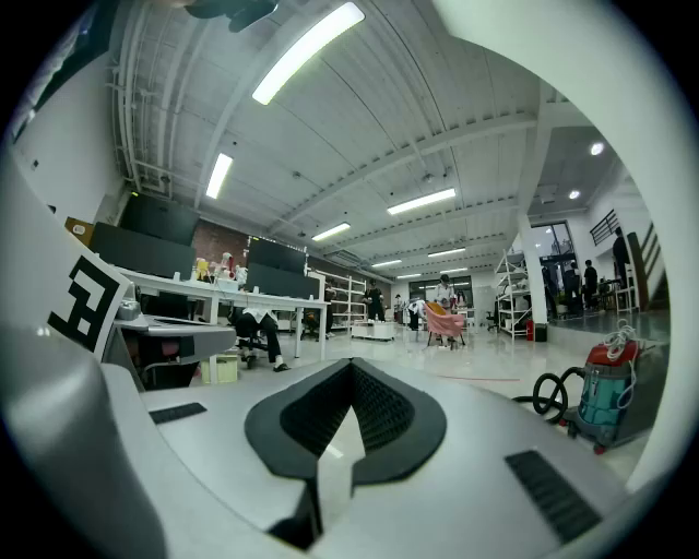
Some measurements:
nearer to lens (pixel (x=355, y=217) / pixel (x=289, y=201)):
Pixel (x=289, y=201)
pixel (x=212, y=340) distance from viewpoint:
0.13 meters
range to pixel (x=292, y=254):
1.68 meters
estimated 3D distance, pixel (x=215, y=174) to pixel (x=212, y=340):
3.05 meters
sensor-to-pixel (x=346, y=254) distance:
5.54 meters
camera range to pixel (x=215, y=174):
1.81 meters
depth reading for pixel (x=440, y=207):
3.23 meters
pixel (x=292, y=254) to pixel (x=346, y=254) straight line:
3.92 meters
